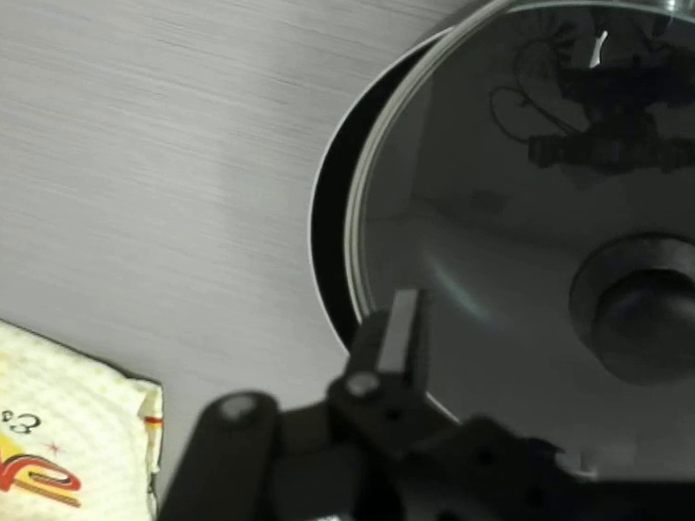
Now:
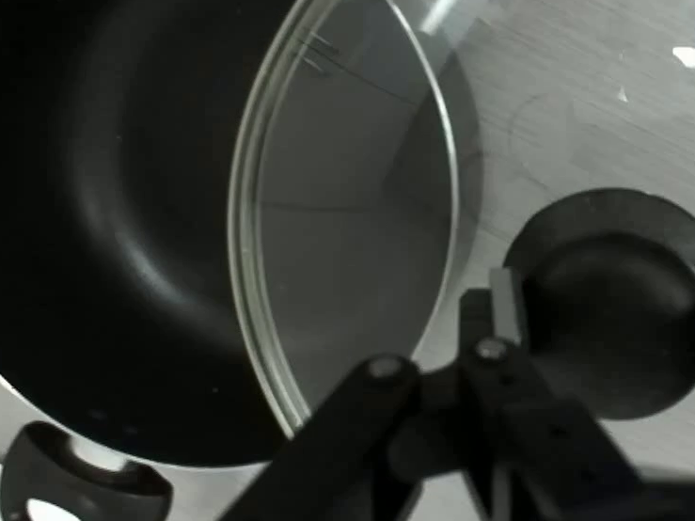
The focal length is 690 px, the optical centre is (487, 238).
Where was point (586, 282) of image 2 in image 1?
moved
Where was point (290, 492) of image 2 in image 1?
on the gripper
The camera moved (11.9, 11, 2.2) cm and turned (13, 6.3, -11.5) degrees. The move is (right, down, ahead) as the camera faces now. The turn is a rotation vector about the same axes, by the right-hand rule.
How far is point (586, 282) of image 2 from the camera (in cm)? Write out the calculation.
In image 1: it moved, so can't triangulate
Depth by eye ≈ 15.5 cm
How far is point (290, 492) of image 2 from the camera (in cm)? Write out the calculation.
In image 1: it moves with the camera, so can't triangulate
Depth by eye ≈ 9.1 cm
